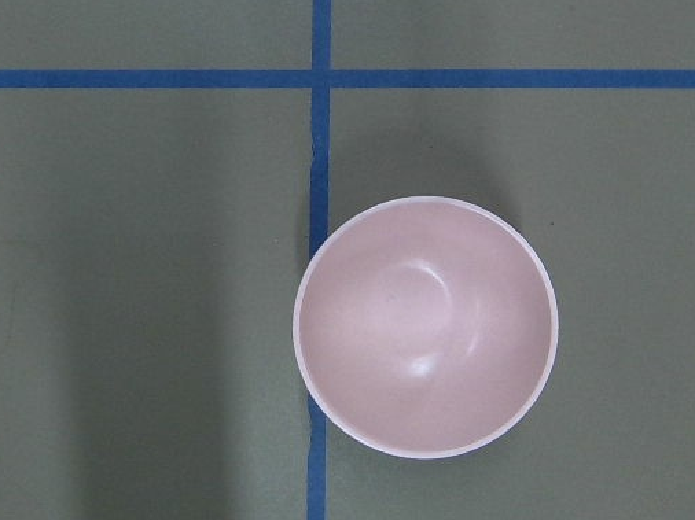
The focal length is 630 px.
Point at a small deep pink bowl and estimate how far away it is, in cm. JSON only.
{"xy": [425, 314], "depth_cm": 34.6}
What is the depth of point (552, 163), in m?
0.346
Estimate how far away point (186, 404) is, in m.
0.356
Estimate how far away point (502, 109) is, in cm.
34.5
